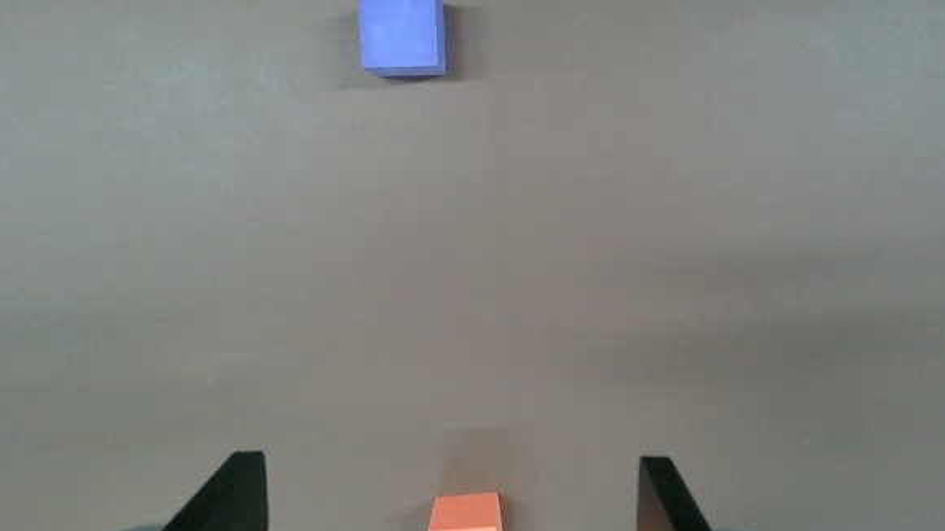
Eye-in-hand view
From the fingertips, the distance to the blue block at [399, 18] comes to 40.0 cm.
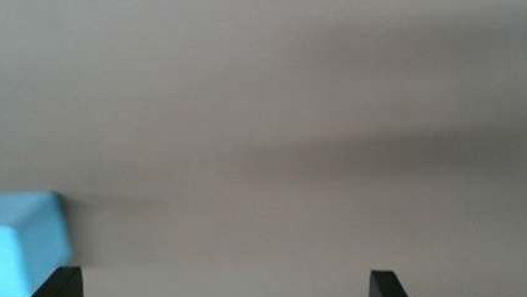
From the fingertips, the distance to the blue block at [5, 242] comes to 25.0 cm.
